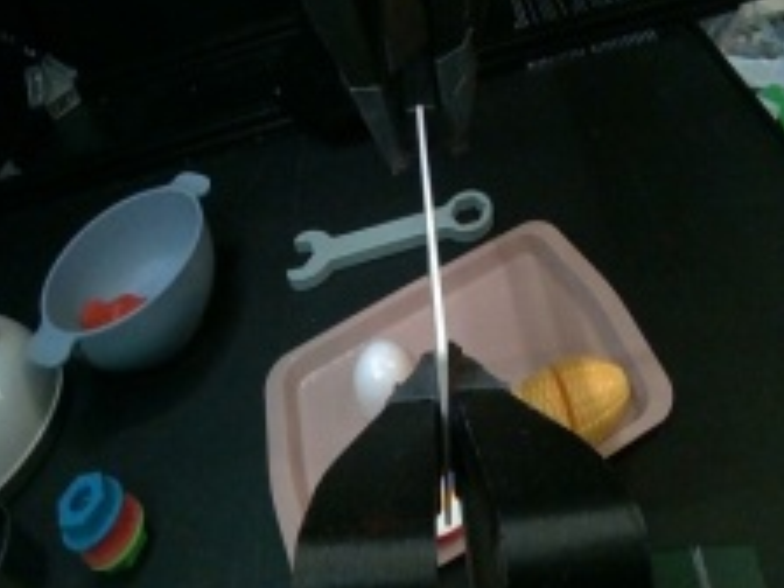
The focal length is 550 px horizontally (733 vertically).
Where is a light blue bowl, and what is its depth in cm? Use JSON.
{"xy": [155, 246], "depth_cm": 45.1}
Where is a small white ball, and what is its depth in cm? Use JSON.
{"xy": [383, 365], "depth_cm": 33.6}
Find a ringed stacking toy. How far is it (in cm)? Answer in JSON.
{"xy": [103, 523], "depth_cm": 30.4}
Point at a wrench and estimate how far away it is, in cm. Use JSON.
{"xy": [467, 218], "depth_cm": 44.4}
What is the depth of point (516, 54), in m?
0.57
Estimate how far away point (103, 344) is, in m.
0.36
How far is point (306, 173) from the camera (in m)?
0.52
